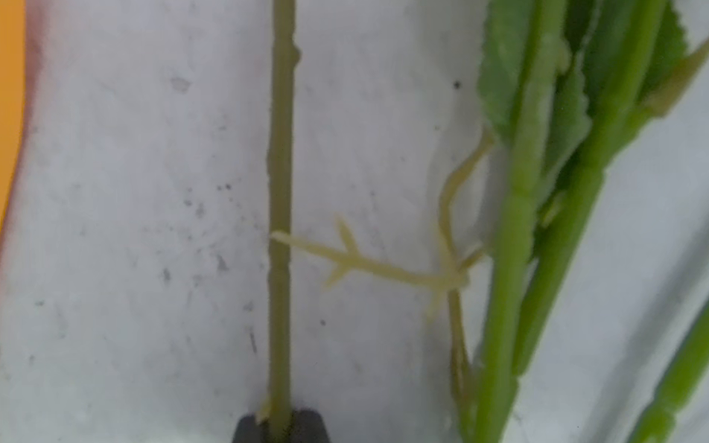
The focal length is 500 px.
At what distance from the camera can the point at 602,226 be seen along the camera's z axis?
3.94 inches

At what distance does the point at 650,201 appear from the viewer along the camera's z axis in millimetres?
100

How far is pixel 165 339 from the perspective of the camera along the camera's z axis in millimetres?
94

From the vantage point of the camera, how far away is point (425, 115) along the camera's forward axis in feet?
0.299

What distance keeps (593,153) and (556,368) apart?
0.041m

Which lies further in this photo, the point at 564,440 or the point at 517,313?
the point at 564,440

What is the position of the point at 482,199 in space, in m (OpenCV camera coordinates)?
(0.022, -0.004, 0.096)

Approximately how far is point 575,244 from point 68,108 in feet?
0.297

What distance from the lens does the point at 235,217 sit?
0.298ft

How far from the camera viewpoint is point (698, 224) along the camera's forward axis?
0.335 feet

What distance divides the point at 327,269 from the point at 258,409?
1.16 inches

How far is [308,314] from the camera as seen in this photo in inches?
3.81

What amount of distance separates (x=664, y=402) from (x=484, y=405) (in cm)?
3.3

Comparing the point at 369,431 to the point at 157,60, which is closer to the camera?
the point at 157,60

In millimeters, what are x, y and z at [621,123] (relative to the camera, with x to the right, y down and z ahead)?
(41, -15, 86)

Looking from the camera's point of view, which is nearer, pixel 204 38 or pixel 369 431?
pixel 204 38

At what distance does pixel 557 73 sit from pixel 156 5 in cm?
6.5

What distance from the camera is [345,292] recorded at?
0.097m

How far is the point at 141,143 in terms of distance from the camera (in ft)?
0.279

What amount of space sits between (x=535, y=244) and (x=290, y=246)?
43 mm

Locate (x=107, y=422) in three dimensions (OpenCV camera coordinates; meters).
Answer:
(-0.049, 0.037, 0.097)
